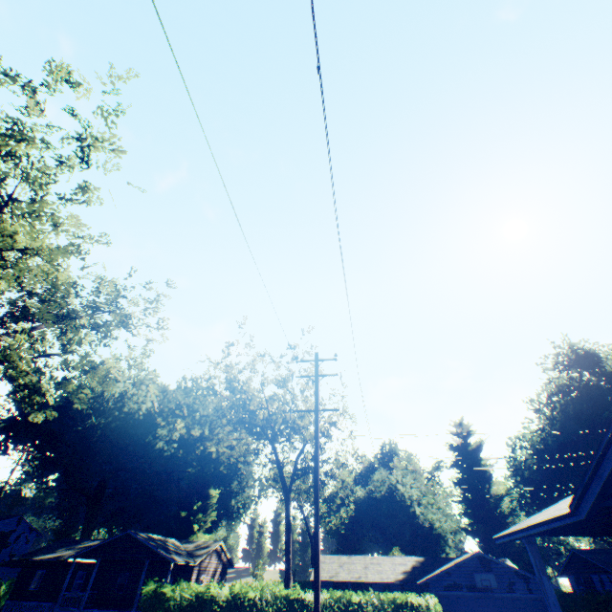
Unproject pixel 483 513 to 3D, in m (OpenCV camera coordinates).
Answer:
(23.93, 27.93, 41.28)

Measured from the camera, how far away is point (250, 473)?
6681 cm

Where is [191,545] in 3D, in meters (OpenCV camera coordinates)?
(-13.36, 28.01, 35.78)

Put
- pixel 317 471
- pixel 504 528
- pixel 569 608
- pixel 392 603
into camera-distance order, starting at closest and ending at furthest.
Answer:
1. pixel 317 471
2. pixel 392 603
3. pixel 569 608
4. pixel 504 528

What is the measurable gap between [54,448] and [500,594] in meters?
61.4

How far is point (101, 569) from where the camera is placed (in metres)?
32.8

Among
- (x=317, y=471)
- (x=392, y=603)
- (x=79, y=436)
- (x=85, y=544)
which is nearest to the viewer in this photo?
(x=317, y=471)

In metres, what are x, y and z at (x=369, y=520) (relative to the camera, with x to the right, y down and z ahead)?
(12.33, 41.61, 59.31)

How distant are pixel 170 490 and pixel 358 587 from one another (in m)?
34.1

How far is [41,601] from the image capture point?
31766 mm

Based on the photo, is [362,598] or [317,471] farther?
[362,598]

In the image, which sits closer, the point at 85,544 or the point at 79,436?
the point at 85,544

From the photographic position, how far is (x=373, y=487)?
6178cm

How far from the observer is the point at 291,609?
1994cm

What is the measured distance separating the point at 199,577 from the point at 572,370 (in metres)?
56.5

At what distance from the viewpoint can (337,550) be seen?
6188cm

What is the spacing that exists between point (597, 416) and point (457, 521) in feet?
104

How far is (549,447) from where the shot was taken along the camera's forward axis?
4112cm

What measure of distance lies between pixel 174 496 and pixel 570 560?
5726 centimetres

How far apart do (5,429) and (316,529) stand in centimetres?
6729

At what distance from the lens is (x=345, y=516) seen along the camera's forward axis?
5197 centimetres

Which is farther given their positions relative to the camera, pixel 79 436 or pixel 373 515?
pixel 373 515

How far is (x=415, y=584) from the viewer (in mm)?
30516
